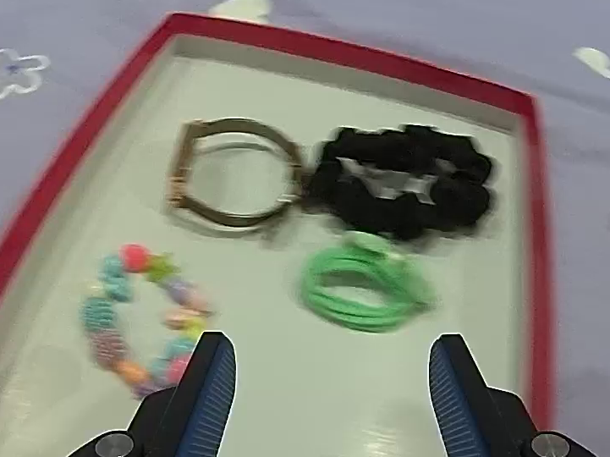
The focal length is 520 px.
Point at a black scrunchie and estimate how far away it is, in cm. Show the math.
Position in the image: (456, 198)
Edges: (305, 183), (484, 183)
Span in the image = 484 - 305 = 179 px
Real span ≈ 8.3 cm
Distance = focal length * real span / span in the image = 520 * 8.3 / 179 = 24.1 cm
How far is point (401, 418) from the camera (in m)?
0.185
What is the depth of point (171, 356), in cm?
18.1
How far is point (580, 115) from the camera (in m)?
0.297
